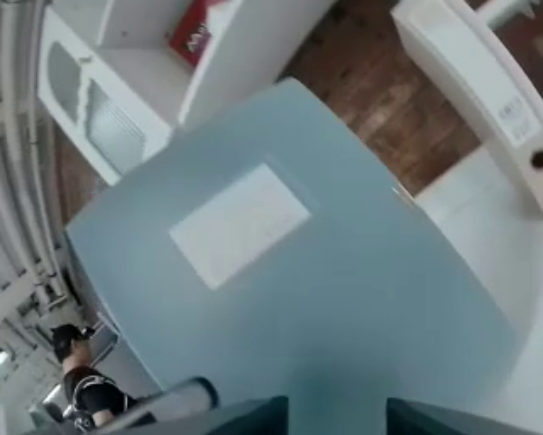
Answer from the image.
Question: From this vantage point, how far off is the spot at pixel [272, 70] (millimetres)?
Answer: Roughly 573 mm.

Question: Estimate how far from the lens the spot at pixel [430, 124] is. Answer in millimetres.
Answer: About 524 mm.

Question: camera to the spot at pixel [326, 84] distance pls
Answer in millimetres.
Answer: The depth is 619 mm.

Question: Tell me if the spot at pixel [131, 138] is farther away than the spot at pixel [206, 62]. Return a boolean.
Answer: true

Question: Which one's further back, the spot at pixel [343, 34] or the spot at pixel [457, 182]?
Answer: The spot at pixel [343, 34] sits farther back.

